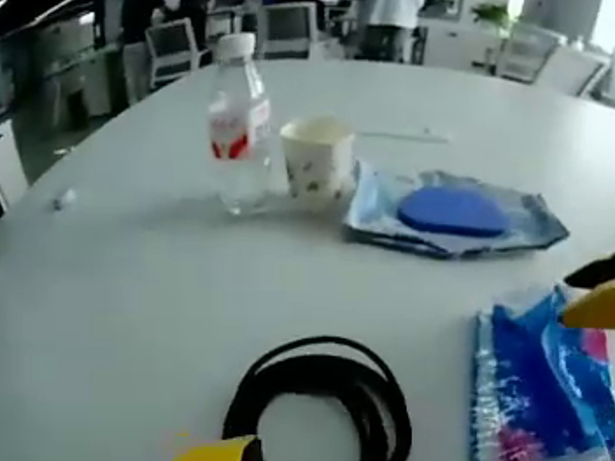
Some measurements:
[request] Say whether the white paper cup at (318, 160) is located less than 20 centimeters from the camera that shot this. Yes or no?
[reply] No.
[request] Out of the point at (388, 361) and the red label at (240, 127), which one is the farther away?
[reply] red label at (240, 127)
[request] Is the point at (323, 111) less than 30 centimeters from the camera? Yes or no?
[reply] No.
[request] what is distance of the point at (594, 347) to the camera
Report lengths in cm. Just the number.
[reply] 20
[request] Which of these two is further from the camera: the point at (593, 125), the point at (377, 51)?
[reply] point at (377, 51)
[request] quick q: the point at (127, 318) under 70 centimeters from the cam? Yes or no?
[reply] Yes.
